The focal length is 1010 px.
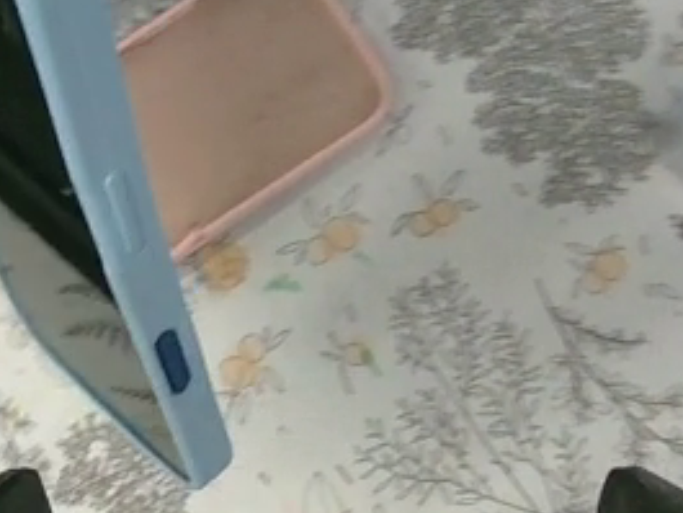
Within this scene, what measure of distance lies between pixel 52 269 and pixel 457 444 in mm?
196

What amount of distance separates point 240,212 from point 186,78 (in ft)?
0.176

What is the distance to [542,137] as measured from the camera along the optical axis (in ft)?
1.192

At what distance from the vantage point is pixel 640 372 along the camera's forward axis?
1.150 feet

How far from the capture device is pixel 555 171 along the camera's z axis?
361 mm

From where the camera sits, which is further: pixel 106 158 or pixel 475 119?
pixel 475 119

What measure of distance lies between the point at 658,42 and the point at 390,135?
0.099 meters

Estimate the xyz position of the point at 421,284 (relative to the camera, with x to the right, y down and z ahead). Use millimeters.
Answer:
(28, 11, 360)

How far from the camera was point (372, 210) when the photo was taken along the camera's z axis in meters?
0.364

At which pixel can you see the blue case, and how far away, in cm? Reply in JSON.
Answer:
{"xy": [47, 50], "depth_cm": 13.5}

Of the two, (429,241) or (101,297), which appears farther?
(429,241)

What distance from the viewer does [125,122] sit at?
153mm

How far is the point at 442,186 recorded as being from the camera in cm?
36.4

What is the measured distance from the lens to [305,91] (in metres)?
0.368

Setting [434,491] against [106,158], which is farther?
[434,491]

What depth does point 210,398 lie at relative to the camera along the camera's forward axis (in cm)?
21.3

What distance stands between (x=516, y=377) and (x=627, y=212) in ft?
0.228

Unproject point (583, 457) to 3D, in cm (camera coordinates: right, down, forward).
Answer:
(8.5, 7.0, 34.8)
